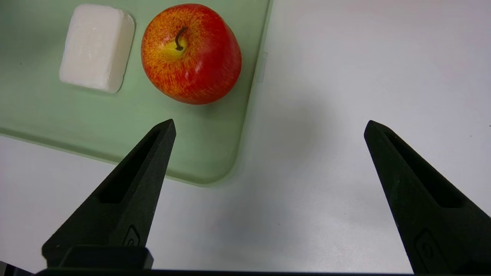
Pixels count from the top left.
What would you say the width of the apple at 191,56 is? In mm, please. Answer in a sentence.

In reality, the apple at 191,56 is 73 millimeters wide.

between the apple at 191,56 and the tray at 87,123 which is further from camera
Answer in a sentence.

Between the apple at 191,56 and the tray at 87,123, the more distant from the lens is the tray.

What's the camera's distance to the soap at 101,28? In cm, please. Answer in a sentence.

The soap at 101,28 has a depth from the camera of 24.9 centimeters.

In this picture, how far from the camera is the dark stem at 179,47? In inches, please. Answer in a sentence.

The dark stem at 179,47 has a depth from the camera of 7.6 inches.

